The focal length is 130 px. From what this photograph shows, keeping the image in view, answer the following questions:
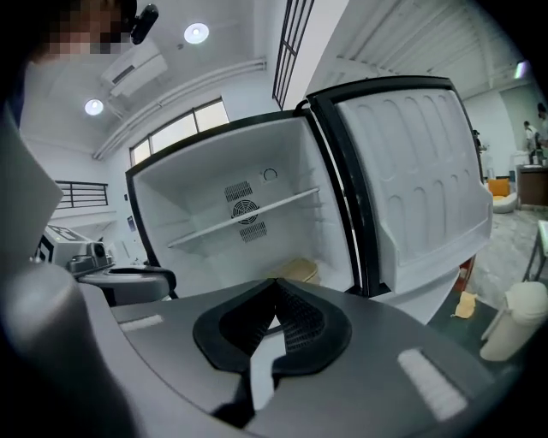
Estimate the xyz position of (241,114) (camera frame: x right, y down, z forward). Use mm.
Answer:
(-854, -2577, 2702)

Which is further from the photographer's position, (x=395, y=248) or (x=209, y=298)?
(x=395, y=248)

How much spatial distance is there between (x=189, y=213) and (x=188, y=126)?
4.12m

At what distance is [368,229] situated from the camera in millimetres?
207

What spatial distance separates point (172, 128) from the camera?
274.1cm

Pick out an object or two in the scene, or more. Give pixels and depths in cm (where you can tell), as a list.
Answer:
- wire shelf (249, 214)
- container (298, 270): 35.7 cm

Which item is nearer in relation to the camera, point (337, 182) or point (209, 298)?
point (209, 298)

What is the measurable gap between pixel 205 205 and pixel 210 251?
0.519 ft

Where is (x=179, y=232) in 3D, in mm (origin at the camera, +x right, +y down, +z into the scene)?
(-248, 40, 288)

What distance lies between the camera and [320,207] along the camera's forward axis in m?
0.30

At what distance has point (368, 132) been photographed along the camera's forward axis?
17.4cm

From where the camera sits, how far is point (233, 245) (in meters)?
0.42

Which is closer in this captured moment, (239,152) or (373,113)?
(373,113)

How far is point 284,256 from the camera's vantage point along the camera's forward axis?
1.493ft

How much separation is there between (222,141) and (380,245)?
36.0cm

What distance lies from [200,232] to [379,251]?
359mm

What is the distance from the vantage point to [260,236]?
439mm

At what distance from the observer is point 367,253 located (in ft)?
0.71
